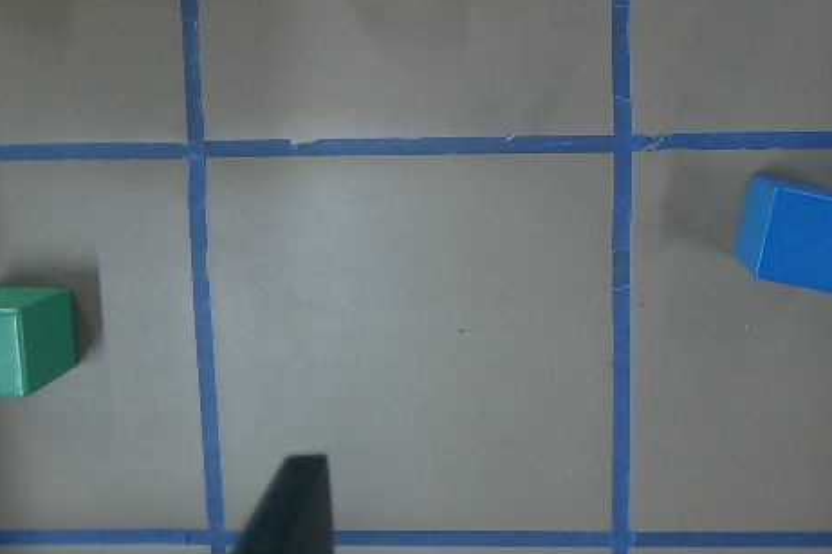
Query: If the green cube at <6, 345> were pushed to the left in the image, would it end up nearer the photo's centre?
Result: no
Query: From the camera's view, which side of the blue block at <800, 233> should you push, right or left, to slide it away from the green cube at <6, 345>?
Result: left
